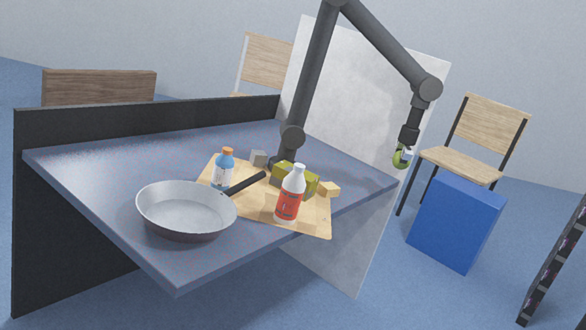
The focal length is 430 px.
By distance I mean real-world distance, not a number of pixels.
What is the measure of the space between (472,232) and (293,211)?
4.939 ft

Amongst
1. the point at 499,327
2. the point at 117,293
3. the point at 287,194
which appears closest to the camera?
the point at 287,194

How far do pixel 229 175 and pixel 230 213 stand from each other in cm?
17.2

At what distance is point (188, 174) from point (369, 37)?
67.9 centimetres

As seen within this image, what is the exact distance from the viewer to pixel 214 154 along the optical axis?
1443 mm

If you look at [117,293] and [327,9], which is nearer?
[327,9]

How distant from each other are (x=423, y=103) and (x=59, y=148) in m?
1.10

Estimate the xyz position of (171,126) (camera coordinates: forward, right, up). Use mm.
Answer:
(1534, -436, 139)

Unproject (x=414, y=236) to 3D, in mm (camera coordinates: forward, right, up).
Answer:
(2479, 704, -410)

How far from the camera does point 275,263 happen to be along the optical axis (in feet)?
6.58

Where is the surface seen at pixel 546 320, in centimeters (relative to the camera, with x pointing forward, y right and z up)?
(217.1, 128.2, -78.6)

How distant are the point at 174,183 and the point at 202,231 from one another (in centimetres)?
17.5

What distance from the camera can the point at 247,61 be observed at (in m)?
2.73

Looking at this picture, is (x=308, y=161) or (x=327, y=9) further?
(x=308, y=161)

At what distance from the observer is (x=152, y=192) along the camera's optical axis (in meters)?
1.07

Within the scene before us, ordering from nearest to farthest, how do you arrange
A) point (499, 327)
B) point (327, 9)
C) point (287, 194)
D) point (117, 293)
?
point (287, 194) → point (327, 9) → point (117, 293) → point (499, 327)

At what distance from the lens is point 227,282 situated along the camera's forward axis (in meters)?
1.80

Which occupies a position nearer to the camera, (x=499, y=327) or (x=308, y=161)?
(x=308, y=161)

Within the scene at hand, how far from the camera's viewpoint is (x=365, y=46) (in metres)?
1.69

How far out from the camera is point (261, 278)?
1.88m

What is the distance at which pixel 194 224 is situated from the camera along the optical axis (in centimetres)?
103.3

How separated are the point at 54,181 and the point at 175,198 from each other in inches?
11.57

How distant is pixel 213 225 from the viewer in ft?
3.44
